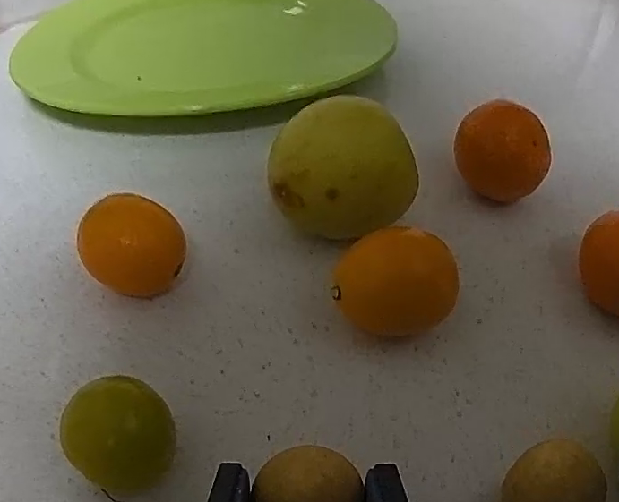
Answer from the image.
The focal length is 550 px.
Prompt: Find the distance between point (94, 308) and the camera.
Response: 0.171 meters.

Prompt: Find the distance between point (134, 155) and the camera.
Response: 0.232 meters.

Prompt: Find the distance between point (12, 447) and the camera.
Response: 0.133 meters.

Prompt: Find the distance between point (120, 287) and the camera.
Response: 0.163 meters.

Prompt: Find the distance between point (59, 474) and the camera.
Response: 0.129 meters.

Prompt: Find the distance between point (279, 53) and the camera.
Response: 0.297 meters.

